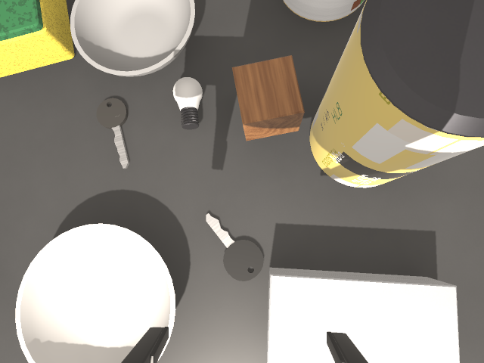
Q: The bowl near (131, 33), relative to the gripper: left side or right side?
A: left
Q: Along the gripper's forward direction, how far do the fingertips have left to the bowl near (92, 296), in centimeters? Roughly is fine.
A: 8 cm
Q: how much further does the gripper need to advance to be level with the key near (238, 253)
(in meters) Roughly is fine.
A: 0.09 m
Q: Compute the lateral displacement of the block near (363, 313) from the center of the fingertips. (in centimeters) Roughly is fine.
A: right 6 cm
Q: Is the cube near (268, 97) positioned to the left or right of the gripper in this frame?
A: right
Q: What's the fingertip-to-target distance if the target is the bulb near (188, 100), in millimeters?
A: 147 mm
